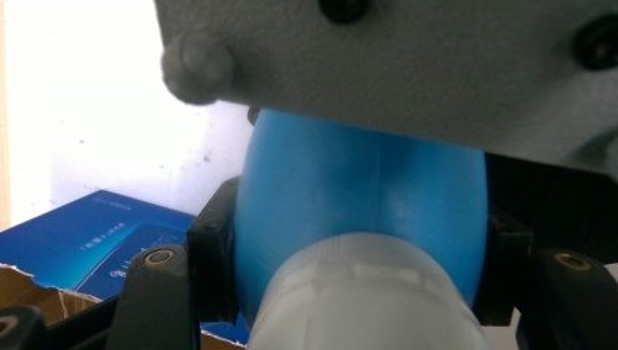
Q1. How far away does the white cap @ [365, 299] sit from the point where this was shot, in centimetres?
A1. 4.9 cm.

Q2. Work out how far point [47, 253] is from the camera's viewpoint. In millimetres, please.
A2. 270 mm.

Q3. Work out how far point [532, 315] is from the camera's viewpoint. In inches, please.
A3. 2.6 in.

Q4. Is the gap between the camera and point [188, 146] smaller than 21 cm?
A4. No.

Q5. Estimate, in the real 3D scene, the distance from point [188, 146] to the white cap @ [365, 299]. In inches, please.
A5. 14.0 in.

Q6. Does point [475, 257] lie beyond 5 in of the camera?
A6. No.

